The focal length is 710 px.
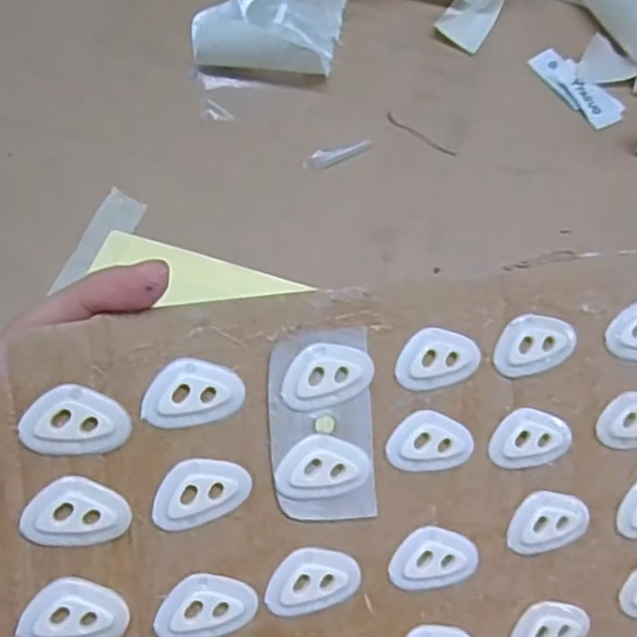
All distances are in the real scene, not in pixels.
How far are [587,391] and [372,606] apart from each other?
9.1 centimetres

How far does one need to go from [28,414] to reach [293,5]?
340 millimetres

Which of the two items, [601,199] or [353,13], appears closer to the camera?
[601,199]

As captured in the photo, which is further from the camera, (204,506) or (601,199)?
(601,199)

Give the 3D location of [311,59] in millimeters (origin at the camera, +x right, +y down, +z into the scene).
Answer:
(-4, -145, 396)

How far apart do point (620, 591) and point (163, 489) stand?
0.466 ft

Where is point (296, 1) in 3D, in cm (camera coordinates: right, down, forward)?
(-1.4, -19.6, 43.5)

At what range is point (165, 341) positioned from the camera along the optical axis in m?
0.187

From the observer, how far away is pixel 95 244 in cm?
36.4

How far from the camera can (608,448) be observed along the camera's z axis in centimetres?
21.7

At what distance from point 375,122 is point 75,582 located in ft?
0.986

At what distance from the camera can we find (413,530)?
203 millimetres

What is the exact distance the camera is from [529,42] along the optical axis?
437 millimetres

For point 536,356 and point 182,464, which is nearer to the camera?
point 182,464

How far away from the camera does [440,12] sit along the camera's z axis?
17.58 inches

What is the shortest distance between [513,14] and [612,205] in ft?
0.498

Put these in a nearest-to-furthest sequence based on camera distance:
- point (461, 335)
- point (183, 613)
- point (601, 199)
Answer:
1. point (183, 613)
2. point (461, 335)
3. point (601, 199)

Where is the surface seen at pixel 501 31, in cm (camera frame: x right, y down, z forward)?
(11.4, -17.9, 44.2)

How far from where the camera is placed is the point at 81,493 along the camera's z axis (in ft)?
0.593

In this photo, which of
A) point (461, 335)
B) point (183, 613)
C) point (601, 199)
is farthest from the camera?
point (601, 199)

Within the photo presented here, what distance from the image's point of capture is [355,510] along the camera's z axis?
0.649ft

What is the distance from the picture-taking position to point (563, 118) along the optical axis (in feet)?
1.354

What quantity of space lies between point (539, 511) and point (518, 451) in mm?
19
